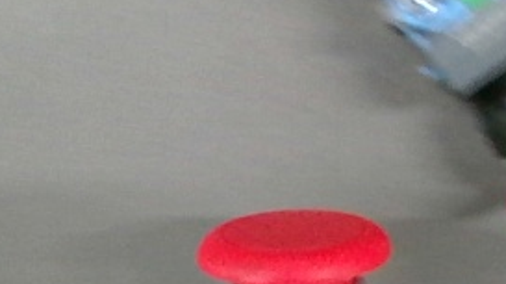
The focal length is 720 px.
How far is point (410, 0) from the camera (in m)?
0.164
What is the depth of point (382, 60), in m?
0.194
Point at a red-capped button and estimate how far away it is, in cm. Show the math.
Location: (295, 257)
Edges: (197, 258), (386, 258)
Span in pixels = 386 - 197 = 189 px
True span ~ 3.7 cm
Depth = focal length * true span / span in pixels = 720 * 3.7 / 189 = 14.1 cm
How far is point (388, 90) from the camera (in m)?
0.196
